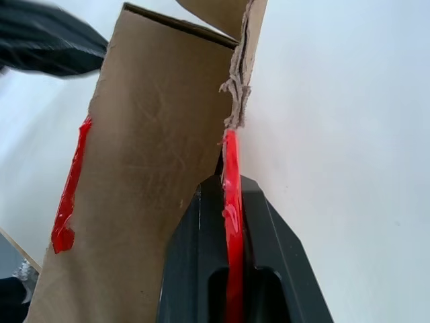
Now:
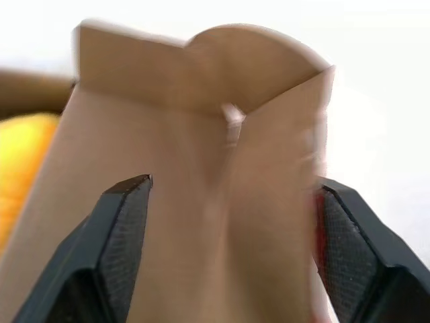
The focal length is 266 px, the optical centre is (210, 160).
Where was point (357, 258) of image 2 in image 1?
on the gripper
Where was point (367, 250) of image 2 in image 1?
on the gripper
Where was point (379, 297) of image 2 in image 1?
on the gripper
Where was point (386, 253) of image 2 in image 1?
on the gripper
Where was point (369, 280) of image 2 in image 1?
on the gripper
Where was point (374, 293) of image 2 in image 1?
on the gripper
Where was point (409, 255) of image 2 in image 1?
on the gripper
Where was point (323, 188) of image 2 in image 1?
on the gripper
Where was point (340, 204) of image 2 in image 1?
on the gripper
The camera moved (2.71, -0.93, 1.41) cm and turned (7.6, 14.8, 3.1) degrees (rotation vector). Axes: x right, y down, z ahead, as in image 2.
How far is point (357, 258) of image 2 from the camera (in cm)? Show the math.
Match in image 1: it moves with the camera, so can't triangulate
Depth ≈ 6.5 cm
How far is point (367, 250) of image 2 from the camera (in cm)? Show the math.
Match in image 1: it moves with the camera, so can't triangulate
Depth ≈ 6.2 cm
